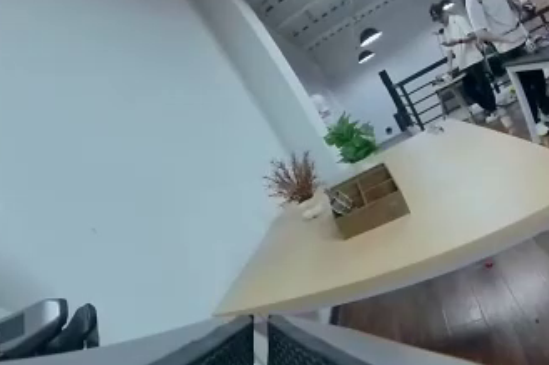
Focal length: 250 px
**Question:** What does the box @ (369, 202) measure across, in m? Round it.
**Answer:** ~0.20 m

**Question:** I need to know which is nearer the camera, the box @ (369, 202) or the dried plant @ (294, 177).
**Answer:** the box

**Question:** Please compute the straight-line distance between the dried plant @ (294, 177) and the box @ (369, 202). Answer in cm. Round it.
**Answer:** ~35 cm

